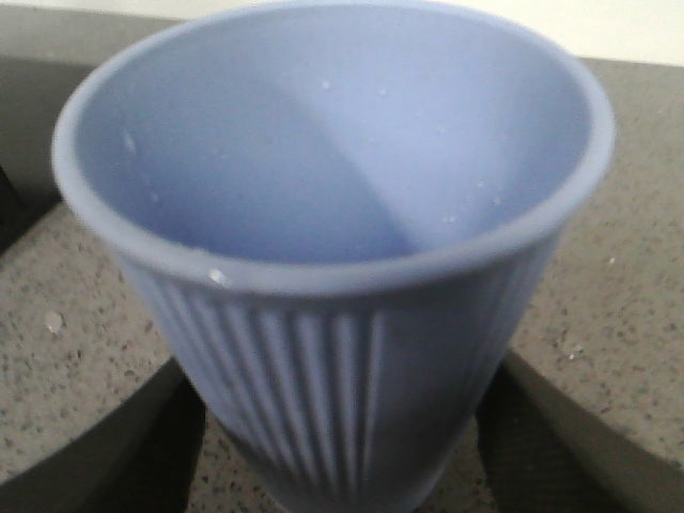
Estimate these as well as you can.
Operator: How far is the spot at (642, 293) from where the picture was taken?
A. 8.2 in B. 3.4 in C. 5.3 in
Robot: A
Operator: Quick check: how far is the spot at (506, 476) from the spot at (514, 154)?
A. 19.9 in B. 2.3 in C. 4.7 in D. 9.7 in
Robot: B
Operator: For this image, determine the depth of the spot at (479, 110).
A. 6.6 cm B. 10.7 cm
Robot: B
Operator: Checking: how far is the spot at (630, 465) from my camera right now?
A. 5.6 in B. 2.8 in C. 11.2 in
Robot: B
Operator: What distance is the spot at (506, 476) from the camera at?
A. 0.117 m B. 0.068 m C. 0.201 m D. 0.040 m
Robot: B
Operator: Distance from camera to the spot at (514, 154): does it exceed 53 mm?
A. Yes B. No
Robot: A
